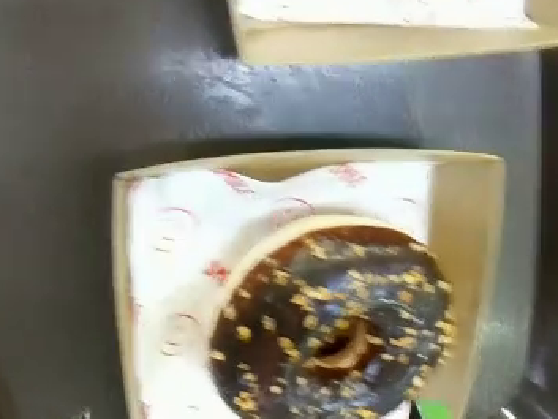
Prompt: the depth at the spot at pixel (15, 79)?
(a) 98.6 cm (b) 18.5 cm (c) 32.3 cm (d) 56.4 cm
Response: (b)

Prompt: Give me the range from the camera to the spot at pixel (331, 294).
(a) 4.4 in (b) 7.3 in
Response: (b)

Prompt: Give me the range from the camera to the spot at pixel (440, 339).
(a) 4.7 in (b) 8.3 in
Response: (b)

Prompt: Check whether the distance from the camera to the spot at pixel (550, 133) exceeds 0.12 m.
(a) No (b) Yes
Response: (b)

